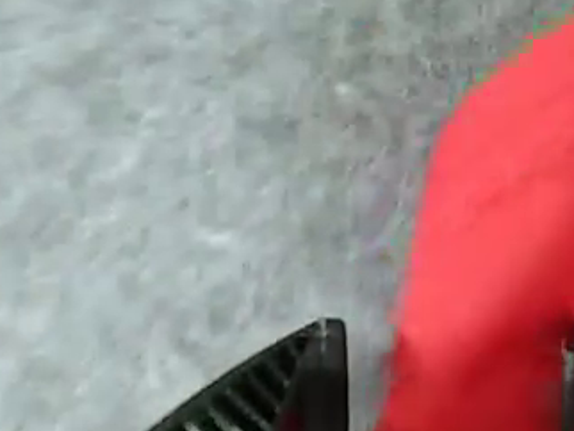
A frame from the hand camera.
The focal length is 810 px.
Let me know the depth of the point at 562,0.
about 12.5 centimeters
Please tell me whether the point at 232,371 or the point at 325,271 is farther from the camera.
the point at 325,271
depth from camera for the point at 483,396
about 12.8 centimeters
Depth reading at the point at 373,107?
about 13.2 centimeters
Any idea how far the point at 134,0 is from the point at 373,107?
about 4.2 centimeters
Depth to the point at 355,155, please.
about 13.4 centimeters
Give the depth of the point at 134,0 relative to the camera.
about 13.4 centimeters
